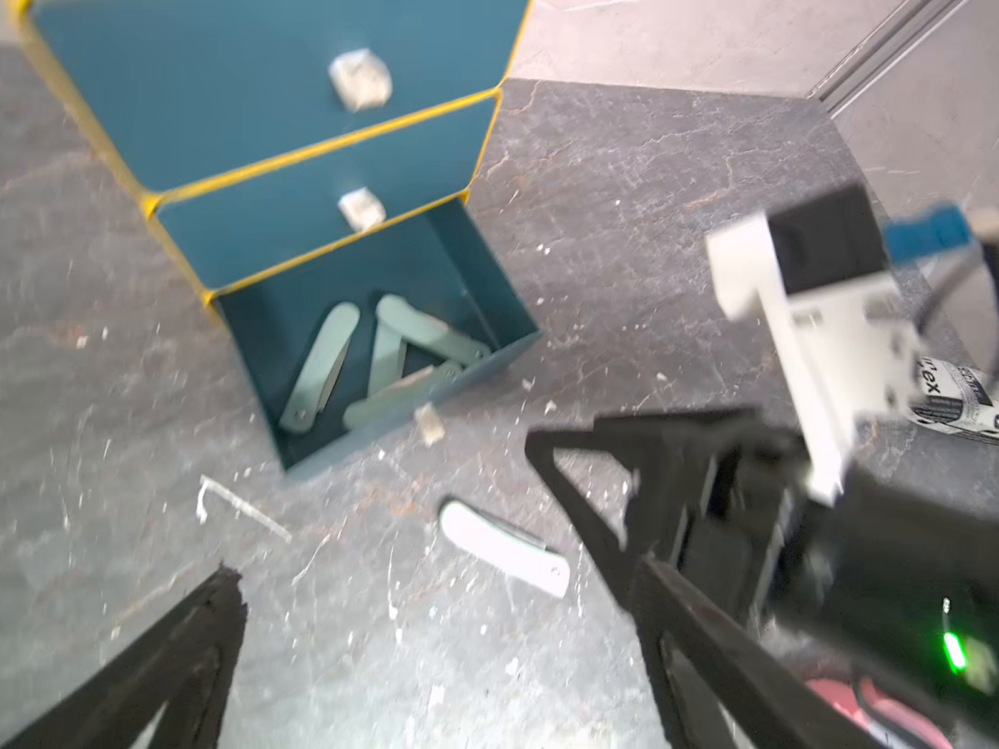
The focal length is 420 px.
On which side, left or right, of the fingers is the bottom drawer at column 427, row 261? left
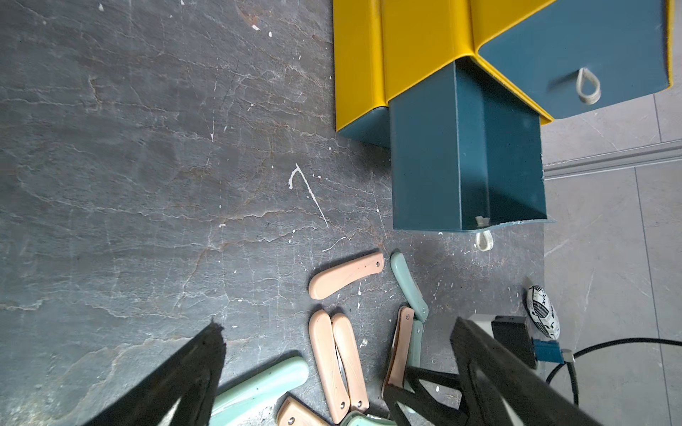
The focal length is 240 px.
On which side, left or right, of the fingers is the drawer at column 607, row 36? right
